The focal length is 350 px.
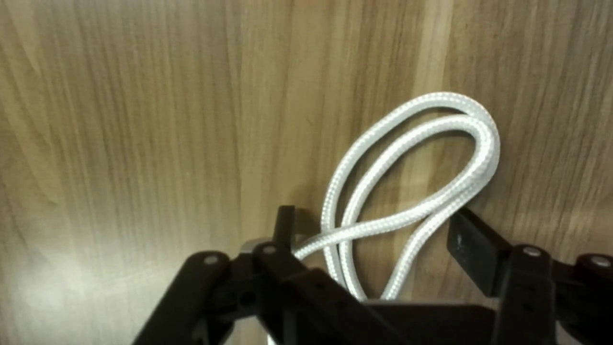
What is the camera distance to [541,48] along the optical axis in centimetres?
13.9

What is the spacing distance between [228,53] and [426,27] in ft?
0.27

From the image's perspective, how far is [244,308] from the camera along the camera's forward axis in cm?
11.5

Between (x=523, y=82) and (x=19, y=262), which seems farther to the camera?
(x=19, y=262)

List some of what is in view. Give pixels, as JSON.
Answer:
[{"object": "white ropes", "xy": [382, 224]}]

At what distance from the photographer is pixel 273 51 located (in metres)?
0.15

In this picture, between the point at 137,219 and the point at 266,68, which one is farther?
the point at 137,219

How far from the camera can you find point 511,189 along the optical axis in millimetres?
154

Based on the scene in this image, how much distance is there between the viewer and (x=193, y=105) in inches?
6.05

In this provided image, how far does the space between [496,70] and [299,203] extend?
100 mm

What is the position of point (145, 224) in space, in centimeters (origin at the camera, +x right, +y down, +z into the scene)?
(-7.9, 2.4, 17.1)

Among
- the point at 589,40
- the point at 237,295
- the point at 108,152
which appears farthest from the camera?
the point at 108,152

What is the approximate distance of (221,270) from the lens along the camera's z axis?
4.20 inches

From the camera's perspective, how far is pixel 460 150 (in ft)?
0.50

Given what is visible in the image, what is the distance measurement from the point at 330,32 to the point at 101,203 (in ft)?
0.43

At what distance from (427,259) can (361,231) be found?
37 millimetres

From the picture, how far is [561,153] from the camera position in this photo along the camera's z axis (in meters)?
0.15

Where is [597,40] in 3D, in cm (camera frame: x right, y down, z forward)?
(11.3, -5.2, 13.7)
